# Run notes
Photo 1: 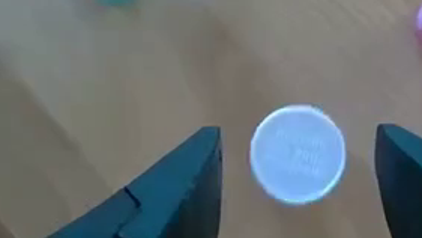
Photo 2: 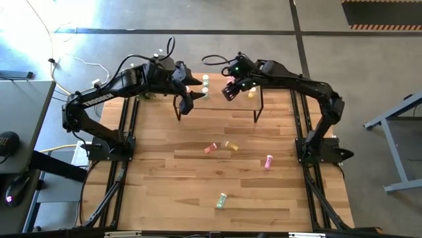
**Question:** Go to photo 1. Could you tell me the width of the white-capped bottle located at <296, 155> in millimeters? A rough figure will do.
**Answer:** 26 millimetres

